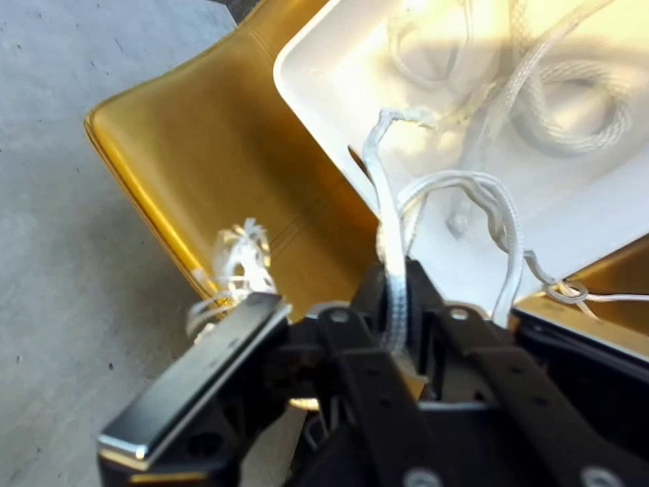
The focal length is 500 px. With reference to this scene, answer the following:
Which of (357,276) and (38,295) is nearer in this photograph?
(38,295)

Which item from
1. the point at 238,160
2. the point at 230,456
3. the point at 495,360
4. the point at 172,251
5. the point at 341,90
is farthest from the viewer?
the point at 341,90

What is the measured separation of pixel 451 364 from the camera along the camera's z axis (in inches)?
4.83

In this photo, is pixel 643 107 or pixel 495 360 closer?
pixel 495 360

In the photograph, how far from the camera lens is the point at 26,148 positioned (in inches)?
19.79

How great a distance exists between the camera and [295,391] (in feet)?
0.338

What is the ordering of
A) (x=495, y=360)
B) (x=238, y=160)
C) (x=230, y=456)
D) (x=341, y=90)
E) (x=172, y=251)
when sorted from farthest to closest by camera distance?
(x=341, y=90) → (x=238, y=160) → (x=172, y=251) → (x=495, y=360) → (x=230, y=456)

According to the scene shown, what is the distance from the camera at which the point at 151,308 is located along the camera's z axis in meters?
0.543

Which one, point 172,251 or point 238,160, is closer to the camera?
point 172,251

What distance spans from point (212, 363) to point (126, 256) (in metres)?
0.493

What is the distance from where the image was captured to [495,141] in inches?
21.23

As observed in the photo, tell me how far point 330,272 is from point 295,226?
0.056 m

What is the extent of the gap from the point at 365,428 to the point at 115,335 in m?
0.459

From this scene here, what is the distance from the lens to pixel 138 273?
555 millimetres

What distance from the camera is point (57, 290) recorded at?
0.455 meters

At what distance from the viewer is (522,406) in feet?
0.304

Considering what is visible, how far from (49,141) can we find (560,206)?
555mm

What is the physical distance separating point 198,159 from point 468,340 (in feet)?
1.119

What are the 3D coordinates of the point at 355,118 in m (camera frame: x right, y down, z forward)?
(0.035, -0.140, 0.556)

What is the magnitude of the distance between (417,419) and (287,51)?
1.232 feet

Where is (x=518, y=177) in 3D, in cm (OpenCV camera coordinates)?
(21.0, -7.2, 54.8)

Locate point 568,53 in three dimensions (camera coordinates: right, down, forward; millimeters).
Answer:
(240, -188, 498)

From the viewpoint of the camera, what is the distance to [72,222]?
1.674 feet
